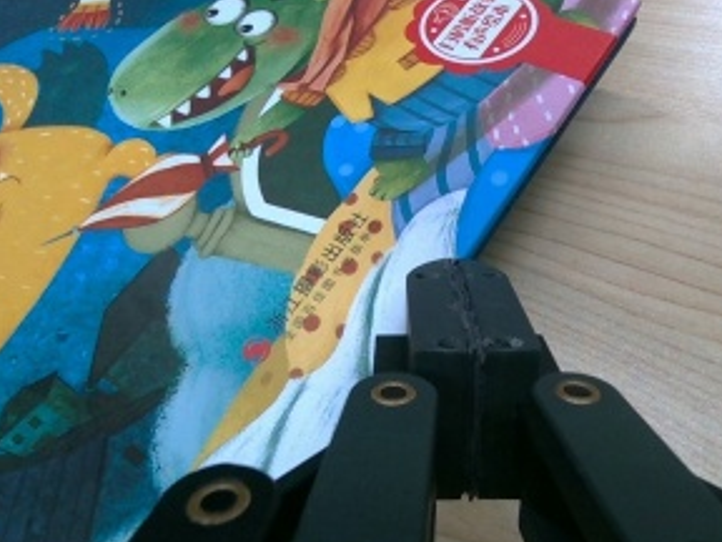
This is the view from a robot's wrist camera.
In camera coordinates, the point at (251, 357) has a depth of 9.3 centimetres.
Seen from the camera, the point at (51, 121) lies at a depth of 14.9 centimetres.
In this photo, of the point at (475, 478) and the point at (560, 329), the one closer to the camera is the point at (475, 478).
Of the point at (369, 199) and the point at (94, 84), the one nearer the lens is the point at (369, 199).
